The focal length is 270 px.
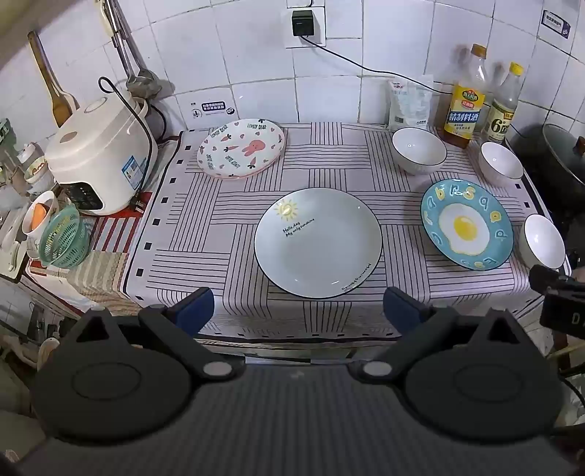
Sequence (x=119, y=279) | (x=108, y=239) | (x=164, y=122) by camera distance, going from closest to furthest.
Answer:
(x=119, y=279), (x=108, y=239), (x=164, y=122)

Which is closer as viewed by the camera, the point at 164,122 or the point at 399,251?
the point at 399,251

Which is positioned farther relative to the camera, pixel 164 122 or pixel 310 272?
pixel 164 122

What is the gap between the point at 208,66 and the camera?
50.8 centimetres

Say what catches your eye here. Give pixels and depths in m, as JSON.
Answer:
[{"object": "green colander", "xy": [64, 236], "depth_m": 0.427}, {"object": "rice cooker", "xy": [98, 150], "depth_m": 0.389}, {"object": "rabbit-print plate", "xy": [241, 148], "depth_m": 0.586}, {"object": "blue fried-egg plate", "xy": [466, 224], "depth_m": 0.427}, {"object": "bottles", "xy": [499, 116], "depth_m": 0.451}, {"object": "sun", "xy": [287, 210], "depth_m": 0.458}]

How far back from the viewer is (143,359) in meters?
0.058

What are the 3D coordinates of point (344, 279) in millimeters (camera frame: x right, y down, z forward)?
(72, 77, 389)

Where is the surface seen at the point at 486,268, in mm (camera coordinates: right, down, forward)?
(306, 66, 355)

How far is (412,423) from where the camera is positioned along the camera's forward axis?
0.041 meters

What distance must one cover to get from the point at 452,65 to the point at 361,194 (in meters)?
0.381

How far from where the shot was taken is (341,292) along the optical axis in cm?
35.9

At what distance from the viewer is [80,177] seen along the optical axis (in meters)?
0.398

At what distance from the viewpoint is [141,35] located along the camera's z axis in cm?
41.8

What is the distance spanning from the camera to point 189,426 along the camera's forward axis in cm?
4.1

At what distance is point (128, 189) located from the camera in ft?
1.607

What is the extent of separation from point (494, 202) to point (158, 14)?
0.782 meters

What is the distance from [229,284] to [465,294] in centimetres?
38.1

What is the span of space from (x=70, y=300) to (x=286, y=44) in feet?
2.702
